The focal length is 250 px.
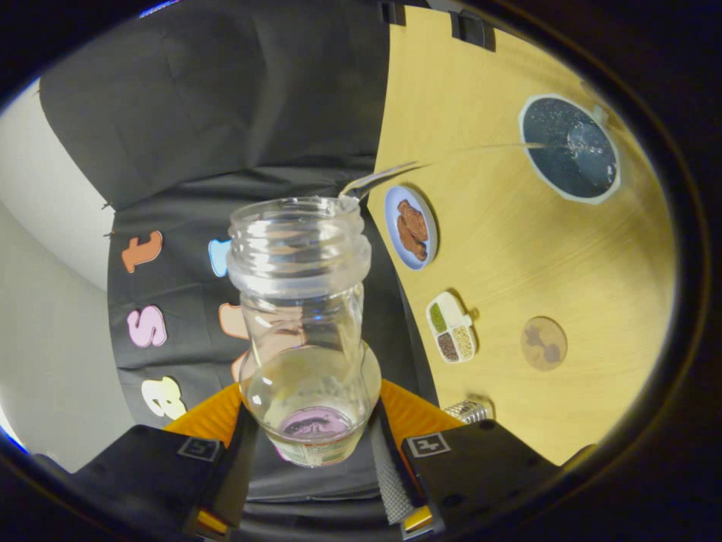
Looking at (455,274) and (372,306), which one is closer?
(455,274)

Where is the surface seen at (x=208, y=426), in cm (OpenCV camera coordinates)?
(-6.6, 8.3, 7.7)

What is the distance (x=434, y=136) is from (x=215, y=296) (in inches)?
35.05

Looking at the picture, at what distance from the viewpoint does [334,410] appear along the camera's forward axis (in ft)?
0.328

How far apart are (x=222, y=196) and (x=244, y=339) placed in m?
0.746

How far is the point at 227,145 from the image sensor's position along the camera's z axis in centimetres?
87.0

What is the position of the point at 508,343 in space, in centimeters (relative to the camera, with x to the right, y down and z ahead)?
(23.6, 12.3, 32.7)

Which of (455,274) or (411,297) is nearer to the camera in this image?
(455,274)

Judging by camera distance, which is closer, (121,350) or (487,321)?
(487,321)

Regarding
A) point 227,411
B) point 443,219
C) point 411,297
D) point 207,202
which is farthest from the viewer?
point 207,202

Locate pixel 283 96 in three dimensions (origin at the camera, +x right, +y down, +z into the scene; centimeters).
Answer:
(-25.8, -79.2, 71.4)

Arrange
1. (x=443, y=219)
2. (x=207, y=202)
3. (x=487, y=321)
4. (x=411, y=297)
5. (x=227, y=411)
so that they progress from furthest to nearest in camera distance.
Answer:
1. (x=207, y=202)
2. (x=411, y=297)
3. (x=443, y=219)
4. (x=487, y=321)
5. (x=227, y=411)

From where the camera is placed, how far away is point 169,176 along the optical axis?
93.3 cm

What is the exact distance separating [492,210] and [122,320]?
1.413m

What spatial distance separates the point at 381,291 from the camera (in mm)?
816

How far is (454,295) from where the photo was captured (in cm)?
46.5

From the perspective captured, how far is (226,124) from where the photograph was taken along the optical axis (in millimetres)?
769

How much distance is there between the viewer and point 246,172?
99.7cm

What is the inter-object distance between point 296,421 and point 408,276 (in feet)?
1.929

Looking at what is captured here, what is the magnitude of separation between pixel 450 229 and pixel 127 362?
1.339 metres

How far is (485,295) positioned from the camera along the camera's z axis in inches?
14.90

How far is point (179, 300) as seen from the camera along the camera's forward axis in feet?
2.639

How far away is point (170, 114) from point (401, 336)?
137.8cm
